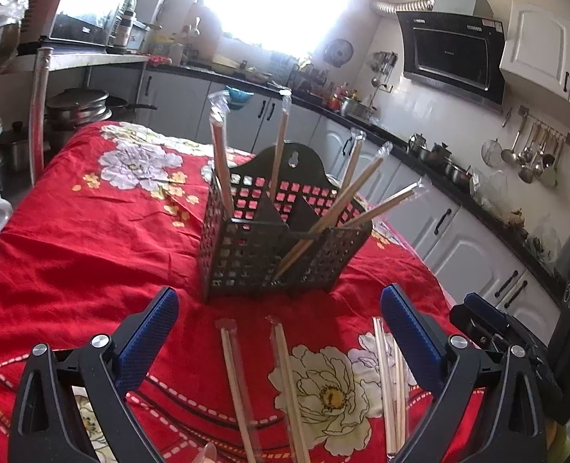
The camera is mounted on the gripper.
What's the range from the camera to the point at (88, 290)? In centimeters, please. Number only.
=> 18.5
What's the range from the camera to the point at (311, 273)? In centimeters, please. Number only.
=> 29.1
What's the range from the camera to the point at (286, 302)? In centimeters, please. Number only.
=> 28.4
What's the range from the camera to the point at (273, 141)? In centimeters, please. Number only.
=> 166.4
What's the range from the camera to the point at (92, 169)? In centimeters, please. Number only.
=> 32.6
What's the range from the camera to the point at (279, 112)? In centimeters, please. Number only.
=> 153.4
